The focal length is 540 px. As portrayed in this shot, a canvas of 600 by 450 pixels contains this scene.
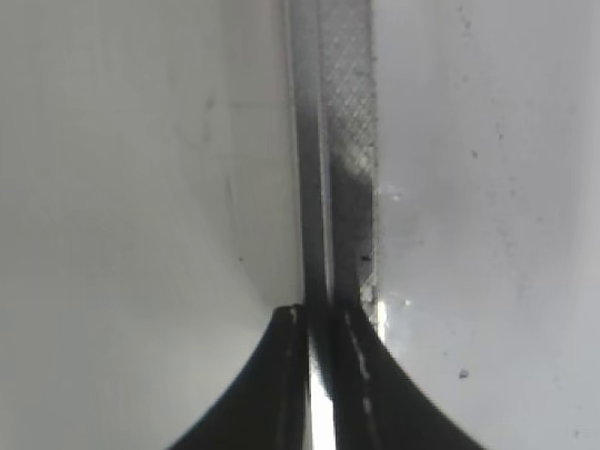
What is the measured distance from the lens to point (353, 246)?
0.118m

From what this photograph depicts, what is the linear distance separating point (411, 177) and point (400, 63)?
0.077 feet

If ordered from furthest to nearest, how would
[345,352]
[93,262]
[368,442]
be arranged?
1. [93,262]
2. [345,352]
3. [368,442]

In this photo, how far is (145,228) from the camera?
117 millimetres

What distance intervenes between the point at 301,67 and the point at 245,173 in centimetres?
2.5

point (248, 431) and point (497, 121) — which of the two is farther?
point (497, 121)

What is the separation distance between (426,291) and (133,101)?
7.4cm

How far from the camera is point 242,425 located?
0.250 feet

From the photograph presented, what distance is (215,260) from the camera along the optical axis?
12.0cm

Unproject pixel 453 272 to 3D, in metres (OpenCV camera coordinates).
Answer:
(0.034, 0.011, 0.122)

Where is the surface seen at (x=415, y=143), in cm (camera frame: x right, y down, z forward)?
(2.4, -1.7, 11.3)

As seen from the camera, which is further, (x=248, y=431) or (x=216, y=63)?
(x=216, y=63)

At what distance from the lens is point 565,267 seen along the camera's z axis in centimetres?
12.2

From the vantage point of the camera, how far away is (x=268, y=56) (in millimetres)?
106

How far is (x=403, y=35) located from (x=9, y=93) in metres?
0.078

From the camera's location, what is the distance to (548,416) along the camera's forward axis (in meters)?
0.134

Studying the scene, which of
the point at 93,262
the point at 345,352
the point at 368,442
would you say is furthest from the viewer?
the point at 93,262

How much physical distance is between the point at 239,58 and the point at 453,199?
53 mm

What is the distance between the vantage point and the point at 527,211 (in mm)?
118

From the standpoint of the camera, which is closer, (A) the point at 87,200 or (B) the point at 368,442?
(B) the point at 368,442

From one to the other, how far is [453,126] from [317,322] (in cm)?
4.9

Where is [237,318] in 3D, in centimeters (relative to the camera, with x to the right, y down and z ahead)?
(-1.4, 2.1, 12.4)

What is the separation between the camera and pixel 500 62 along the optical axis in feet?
0.356
